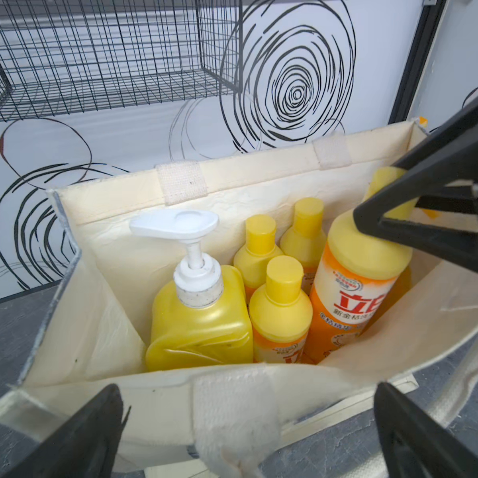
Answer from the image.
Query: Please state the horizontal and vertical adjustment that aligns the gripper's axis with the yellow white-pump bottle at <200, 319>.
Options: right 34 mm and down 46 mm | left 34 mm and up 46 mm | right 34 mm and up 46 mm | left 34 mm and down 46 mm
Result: left 34 mm and down 46 mm
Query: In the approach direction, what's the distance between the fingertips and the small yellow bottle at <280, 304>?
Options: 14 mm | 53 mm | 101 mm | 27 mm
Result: 101 mm
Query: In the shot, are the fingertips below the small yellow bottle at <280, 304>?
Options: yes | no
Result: yes
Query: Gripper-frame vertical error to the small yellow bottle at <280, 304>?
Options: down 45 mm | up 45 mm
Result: down 45 mm
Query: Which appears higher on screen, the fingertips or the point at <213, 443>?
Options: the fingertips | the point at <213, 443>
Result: the fingertips
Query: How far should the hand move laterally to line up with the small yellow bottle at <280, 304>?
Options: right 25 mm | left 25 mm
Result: right 25 mm
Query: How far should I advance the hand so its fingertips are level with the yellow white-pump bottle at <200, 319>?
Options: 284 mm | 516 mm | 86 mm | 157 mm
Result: 86 mm
